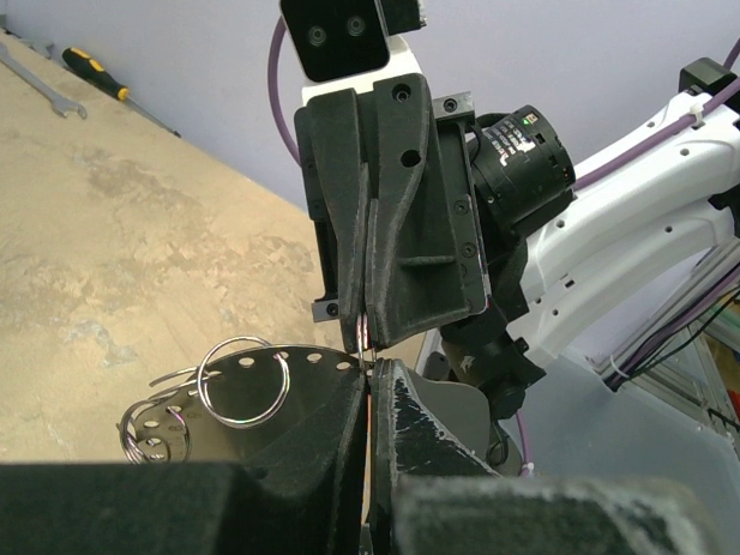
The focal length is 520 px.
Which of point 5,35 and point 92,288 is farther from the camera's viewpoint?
point 5,35

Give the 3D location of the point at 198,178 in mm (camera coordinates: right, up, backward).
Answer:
(-220, 128, -681)

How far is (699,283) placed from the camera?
647mm

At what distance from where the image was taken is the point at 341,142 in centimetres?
20.3

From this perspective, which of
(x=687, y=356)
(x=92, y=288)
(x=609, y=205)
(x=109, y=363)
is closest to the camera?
(x=609, y=205)

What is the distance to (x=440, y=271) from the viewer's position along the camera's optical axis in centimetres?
19.9

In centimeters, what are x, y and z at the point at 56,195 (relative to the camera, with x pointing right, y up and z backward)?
(-31.7, 8.3, -54.4)

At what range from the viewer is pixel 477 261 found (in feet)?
0.68

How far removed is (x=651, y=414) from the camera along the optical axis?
741 mm

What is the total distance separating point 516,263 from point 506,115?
0.09 metres

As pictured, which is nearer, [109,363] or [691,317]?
[109,363]

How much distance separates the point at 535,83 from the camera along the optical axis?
1.989ft

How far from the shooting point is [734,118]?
12.75 inches

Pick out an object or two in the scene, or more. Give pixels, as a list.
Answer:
- disc (311, 392)

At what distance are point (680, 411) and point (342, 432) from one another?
0.88 meters

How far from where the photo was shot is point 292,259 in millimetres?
641

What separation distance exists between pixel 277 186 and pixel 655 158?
0.56m

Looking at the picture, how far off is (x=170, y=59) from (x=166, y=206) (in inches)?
10.35
